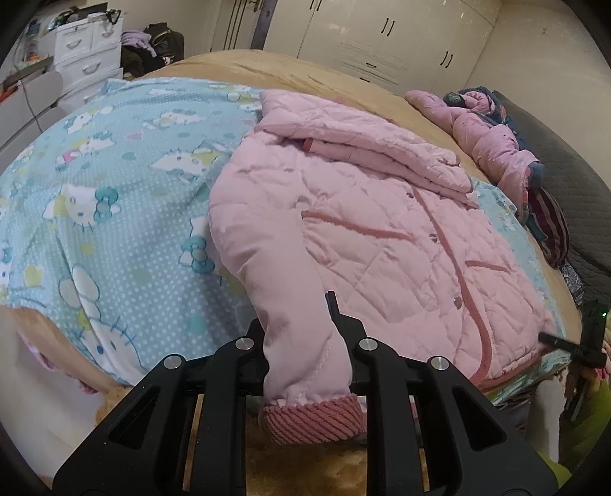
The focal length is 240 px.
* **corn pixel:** not in the image
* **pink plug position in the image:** not in frame
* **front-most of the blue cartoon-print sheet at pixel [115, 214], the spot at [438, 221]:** the blue cartoon-print sheet at pixel [115, 214]
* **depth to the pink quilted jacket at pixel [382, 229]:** 24 cm
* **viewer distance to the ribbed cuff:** 6 cm
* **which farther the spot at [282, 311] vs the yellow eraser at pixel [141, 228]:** no yellow eraser in view
